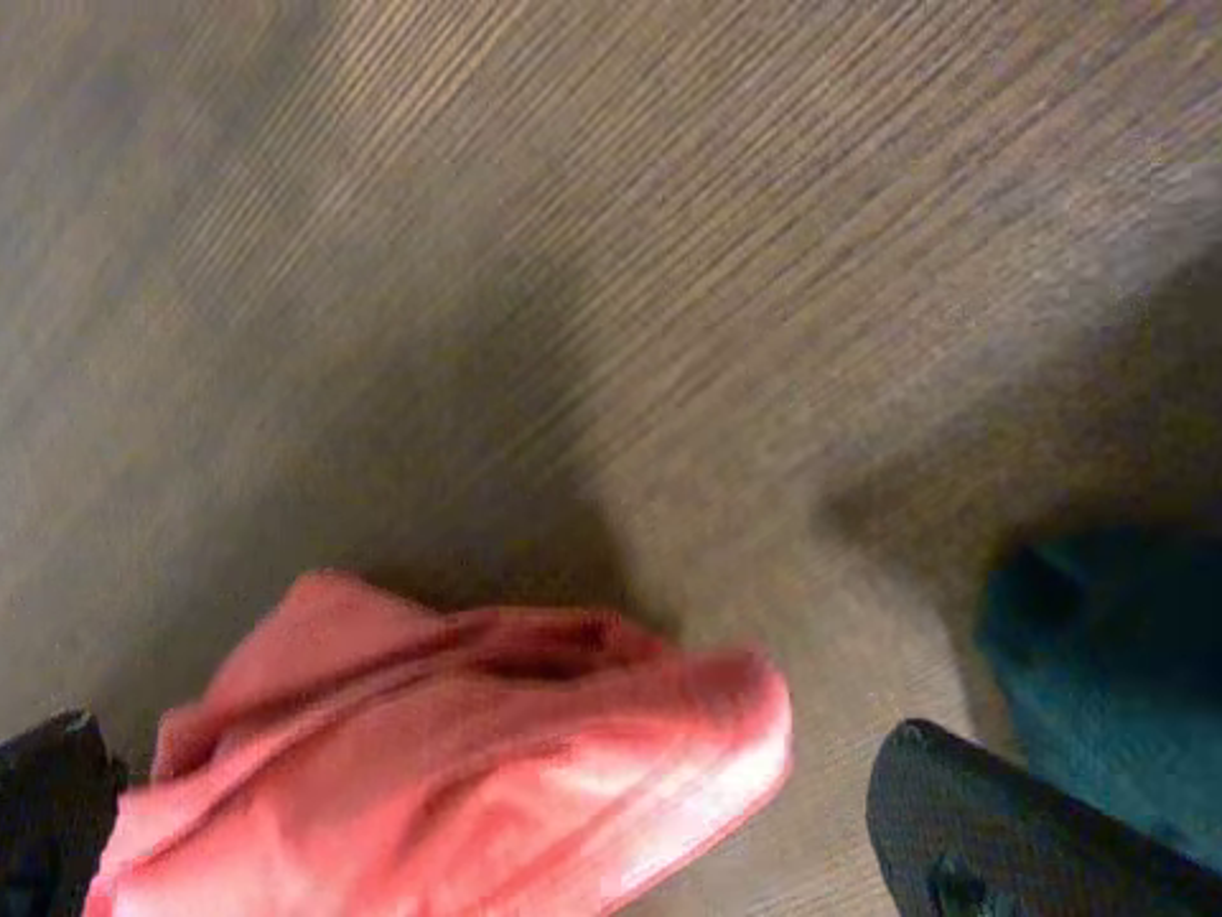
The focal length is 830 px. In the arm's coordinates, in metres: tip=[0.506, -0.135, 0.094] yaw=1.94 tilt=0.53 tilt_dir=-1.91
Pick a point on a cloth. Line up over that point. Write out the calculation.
Cloth: pixel (490, 760)
Spot straight below the gripper: (675, 575)
Gap right in the picture ≈ -0.016 m
Gap up in the picture ≈ -0.020 m
Picture right, in the arm's axes = (cos(yaw), sin(yaw)) = (cos(1.94), sin(1.94)) = (-0.361, 0.933)
Picture up, in the arm's axes = (-sin(yaw), cos(yaw)) = (-0.933, -0.361)
Move = gap right · picture right + gap up · picture up = -0.016 · (-0.361, 0.933) + (-0.020) · (-0.933, -0.361) = (0.024, -0.008) m
New position = tip + move = (0.506, -0.135) + (0.024, -0.008) = (0.530, -0.143) m
Length of the move = √(0.024² + (-0.008)²) = 0.025 m
Lined up before the move (within 0.02 m)? 0.025 ≥ 0.02, so no
